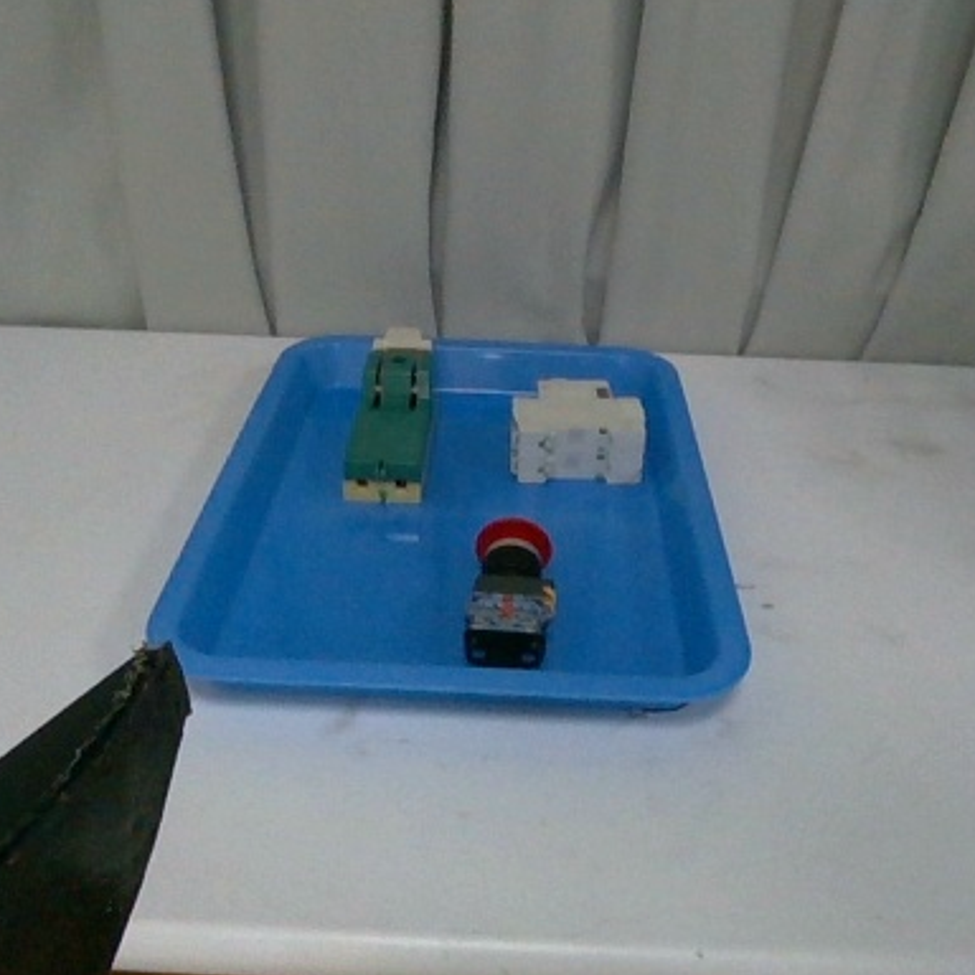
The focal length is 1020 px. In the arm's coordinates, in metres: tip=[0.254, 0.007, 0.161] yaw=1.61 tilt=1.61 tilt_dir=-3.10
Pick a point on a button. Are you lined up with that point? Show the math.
Button: at (514, 595)
Spot straight below the gripper: below the picture
Gap right in the picture: about 0.012 m
Gap up in the picture: about 0.298 m
Picture right, in the arm's axes = (cos(yaw), sin(yaw)) = (cos(1.61), sin(1.61)) = (-0.039, 0.999)
Picture up, in the arm's axes = (-sin(yaw), cos(yaw)) = (-0.999, -0.039)
Move = gap right * picture right + gap up * picture up = 0.012 * (-0.039, 0.999) + 0.298 * (-0.999, -0.039) = (-0.298, 0.000) m
Goal = tip + move = (0.254, 0.007) + (-0.298, 0.000) = (-0.044, 0.007) m
Distance to move = sqrt((-0.298)^2 + 0.000^2) = 0.298 m
Lined up (within 0.02 m)? 0.298 >= 0.02, so no
